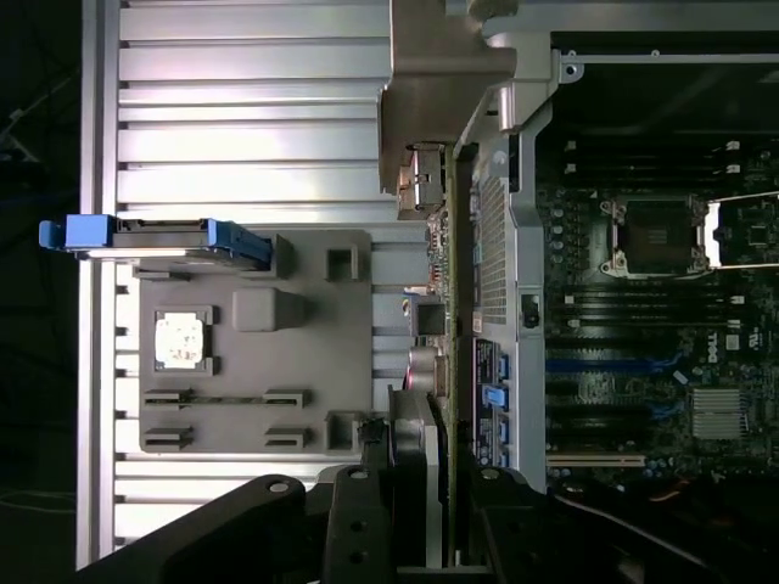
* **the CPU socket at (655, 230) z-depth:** 42.9 cm
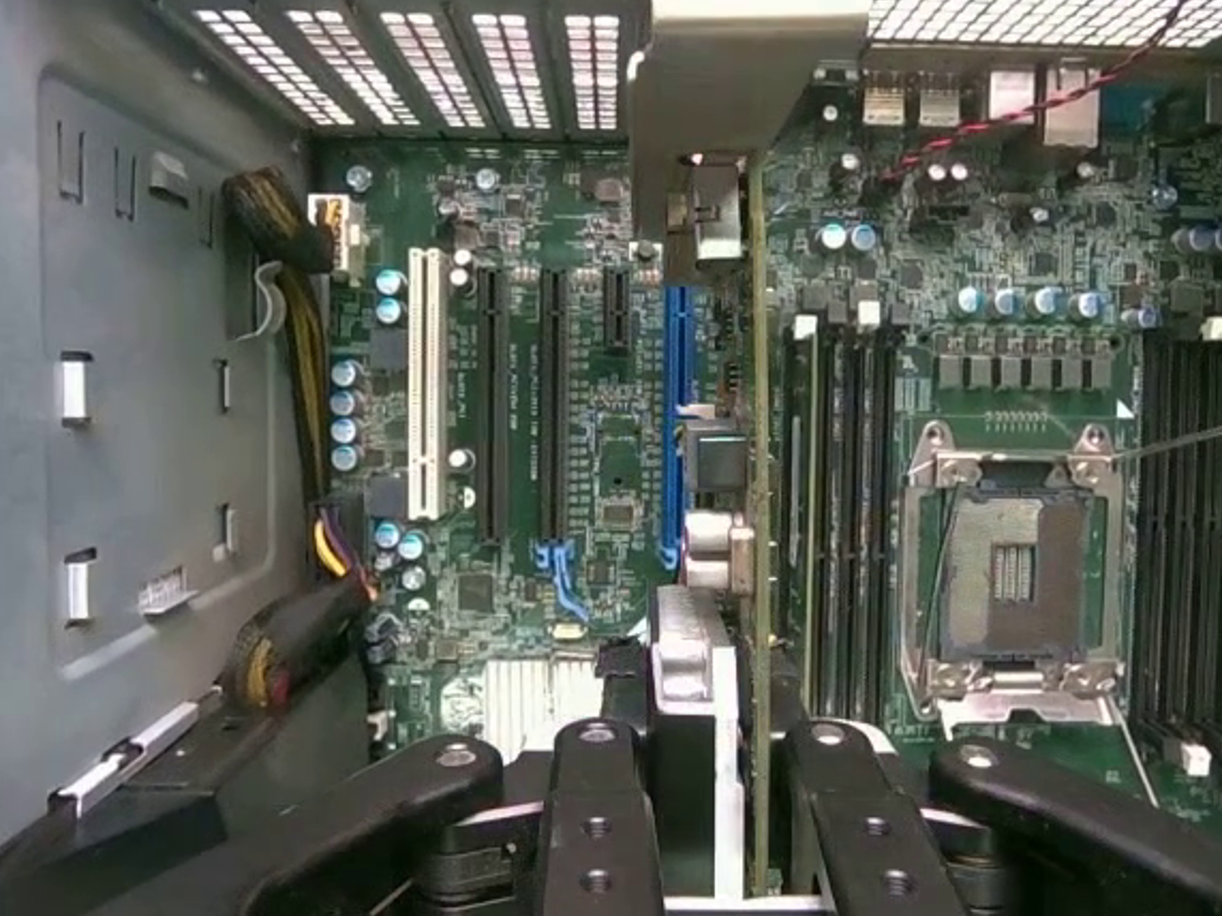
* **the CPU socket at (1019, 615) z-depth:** 28.7 cm
